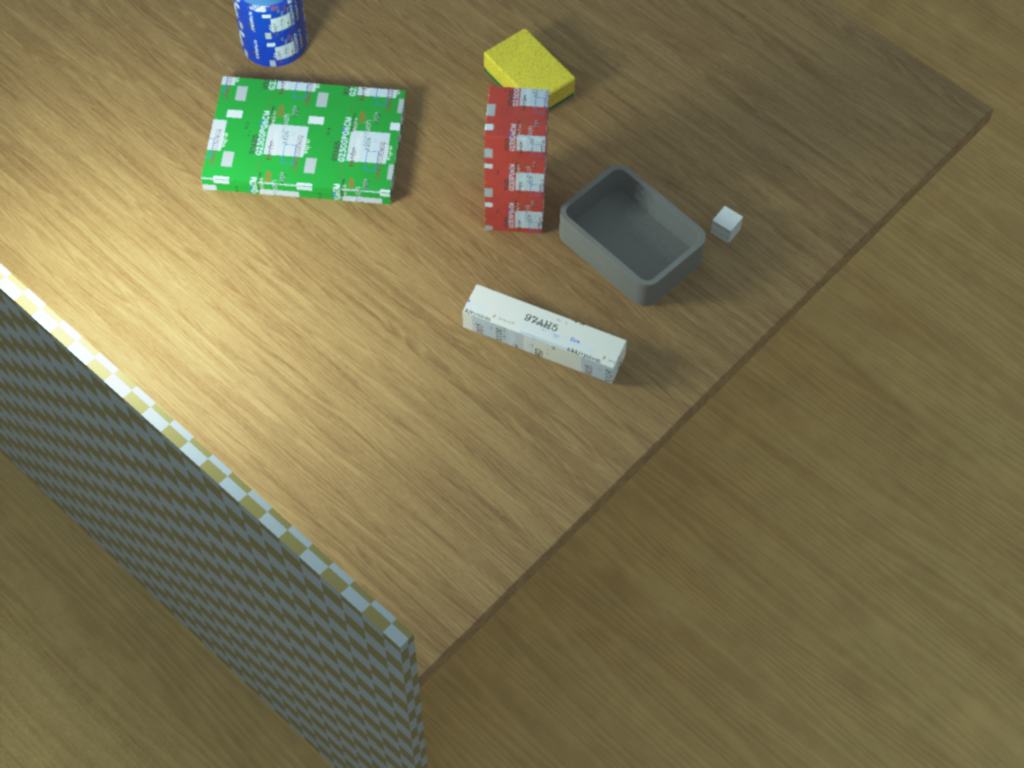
### Estimate the camera's range to the box located at 515,158. Use meters.
2.17 m

### I'd like to know which is nearer the camera: pixel 315,570 or the sponge located at 529,67.
Pixel 315,570

### Compute the norm of the vector from the tray located at 631,235 to the box located at 515,158. Use meters.
0.21 m

### Give me the direct distance from the cube located at 726,224 to pixel 315,570. Use meters.
0.73 m

